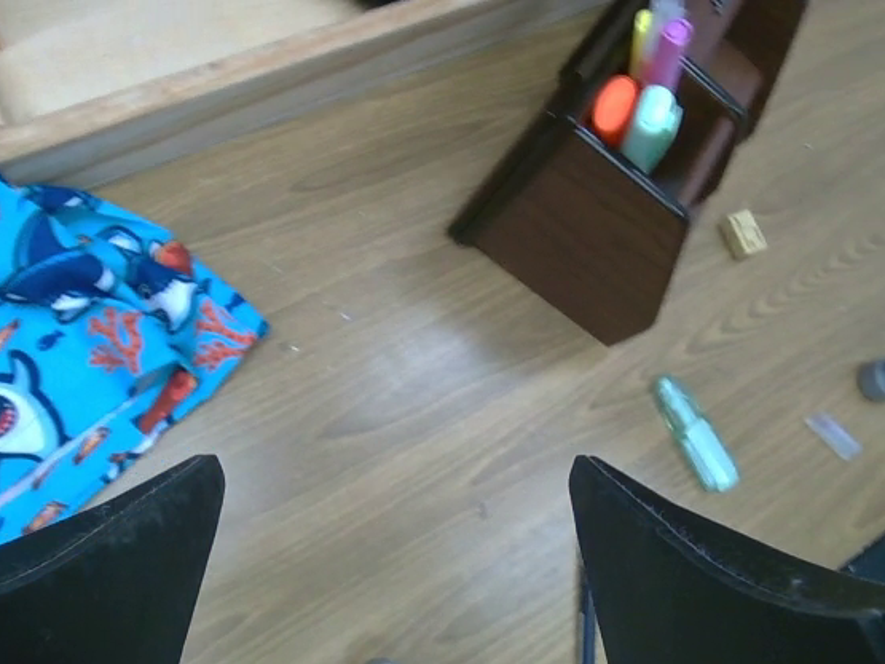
gripper lateral delta to the shark cloth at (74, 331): 181 mm left.
gripper lateral delta to the dark brown organizer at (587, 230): 97 mm right.
gripper advance to level with the shark cloth: 159 mm.
forward reach from the fingertips to the dark brown organizer: 203 mm.
